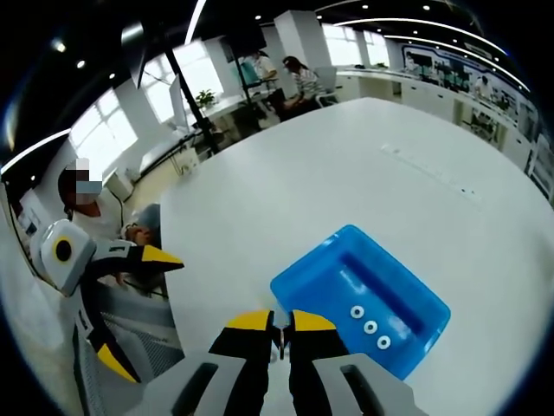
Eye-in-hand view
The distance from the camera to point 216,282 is 26.2 cm.
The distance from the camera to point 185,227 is 37.3 cm.
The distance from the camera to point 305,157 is 43.5 cm.
